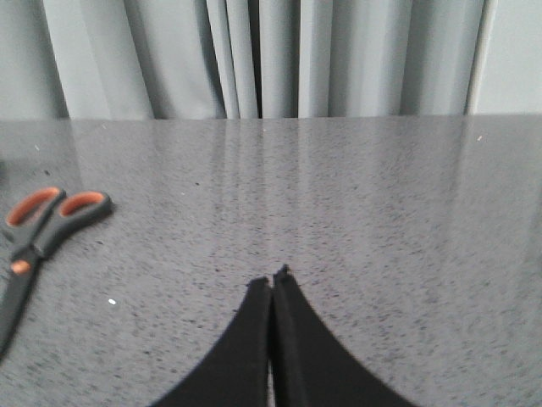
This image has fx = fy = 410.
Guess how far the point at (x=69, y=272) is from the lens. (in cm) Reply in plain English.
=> Looking through the camera, the point at (x=69, y=272) is about 27.9 centimetres away.
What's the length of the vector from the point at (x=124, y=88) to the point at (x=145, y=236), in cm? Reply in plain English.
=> From the point at (x=124, y=88) to the point at (x=145, y=236) it is 39.1 centimetres.
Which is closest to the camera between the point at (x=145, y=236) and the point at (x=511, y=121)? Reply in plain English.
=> Between the point at (x=145, y=236) and the point at (x=511, y=121), the one that comes first in depth is the point at (x=145, y=236).
